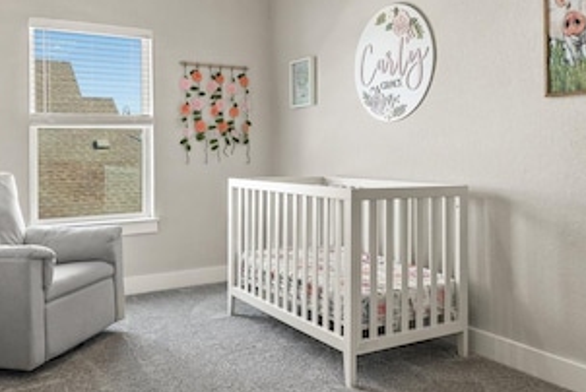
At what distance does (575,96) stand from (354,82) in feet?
4.94

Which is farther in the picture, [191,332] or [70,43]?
[70,43]

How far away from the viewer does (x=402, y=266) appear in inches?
102

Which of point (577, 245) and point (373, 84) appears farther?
point (373, 84)

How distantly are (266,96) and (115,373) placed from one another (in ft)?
7.85

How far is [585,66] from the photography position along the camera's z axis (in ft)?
7.24

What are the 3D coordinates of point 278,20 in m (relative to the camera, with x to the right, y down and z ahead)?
(-0.10, -1.29, 4.28)

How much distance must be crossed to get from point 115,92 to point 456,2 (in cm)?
230

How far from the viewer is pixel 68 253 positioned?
3.14 metres

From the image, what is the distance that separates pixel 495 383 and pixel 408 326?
1.37ft

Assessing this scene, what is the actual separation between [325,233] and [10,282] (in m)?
1.34

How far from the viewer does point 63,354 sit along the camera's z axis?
9.37ft

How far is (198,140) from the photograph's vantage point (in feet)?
13.8

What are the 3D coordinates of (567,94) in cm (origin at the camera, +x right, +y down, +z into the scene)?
(109, -41, 228)

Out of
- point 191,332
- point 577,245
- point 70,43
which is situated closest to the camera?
point 577,245

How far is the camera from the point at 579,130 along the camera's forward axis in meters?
2.27

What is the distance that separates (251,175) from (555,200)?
2.43 m

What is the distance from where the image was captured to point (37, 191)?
3774mm

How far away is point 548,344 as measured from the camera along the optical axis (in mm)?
2475

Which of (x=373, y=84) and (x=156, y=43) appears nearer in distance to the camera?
(x=373, y=84)

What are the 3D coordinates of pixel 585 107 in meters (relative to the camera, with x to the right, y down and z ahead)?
(1.14, -0.35, 2.24)

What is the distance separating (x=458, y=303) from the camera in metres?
2.74

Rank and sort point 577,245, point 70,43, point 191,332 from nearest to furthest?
point 577,245 → point 191,332 → point 70,43
